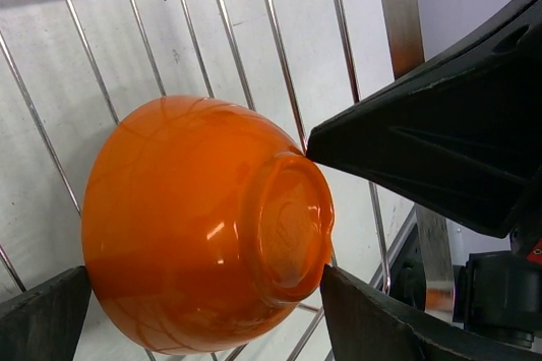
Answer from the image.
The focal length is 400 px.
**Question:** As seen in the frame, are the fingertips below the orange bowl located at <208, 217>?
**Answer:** yes

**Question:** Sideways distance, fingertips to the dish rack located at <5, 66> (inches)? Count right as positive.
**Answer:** -2.9

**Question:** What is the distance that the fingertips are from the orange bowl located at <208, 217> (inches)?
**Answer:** 1.5

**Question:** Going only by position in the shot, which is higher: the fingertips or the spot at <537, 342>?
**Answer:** the fingertips

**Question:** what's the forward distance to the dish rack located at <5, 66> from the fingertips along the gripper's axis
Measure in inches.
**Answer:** 2.5

